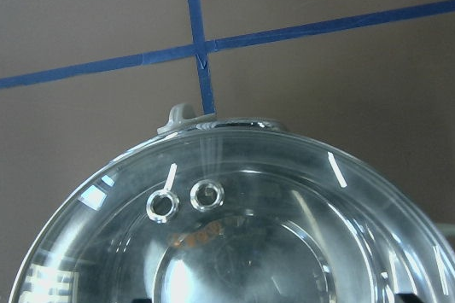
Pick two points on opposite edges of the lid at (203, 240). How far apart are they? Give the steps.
Actual size ≈ 20.6 cm
Edge pixels: (35, 241), (444, 240)
Size in pixels = sqrt((444 - 35)^2 + (241 - 240)^2) = 409 px
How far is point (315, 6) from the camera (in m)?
0.327
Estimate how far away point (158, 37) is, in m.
0.333
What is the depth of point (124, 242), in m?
0.255
